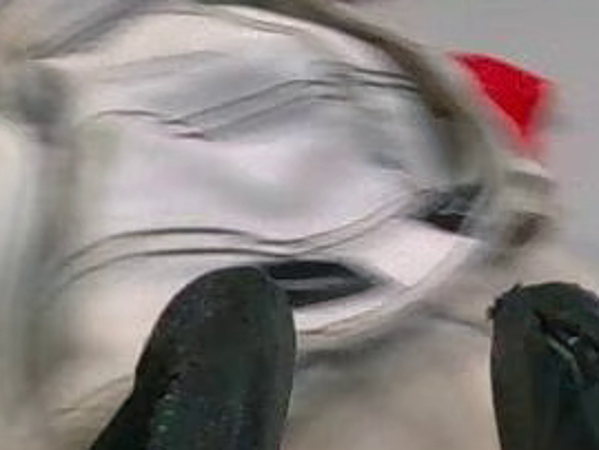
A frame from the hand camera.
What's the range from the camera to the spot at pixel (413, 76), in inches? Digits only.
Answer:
14
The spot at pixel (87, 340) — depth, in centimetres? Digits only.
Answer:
17
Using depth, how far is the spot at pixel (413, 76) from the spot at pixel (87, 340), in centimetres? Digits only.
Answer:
21
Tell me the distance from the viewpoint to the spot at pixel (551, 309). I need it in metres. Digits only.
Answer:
0.09
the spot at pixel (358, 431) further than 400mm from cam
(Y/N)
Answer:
N
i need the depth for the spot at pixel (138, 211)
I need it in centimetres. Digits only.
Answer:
20
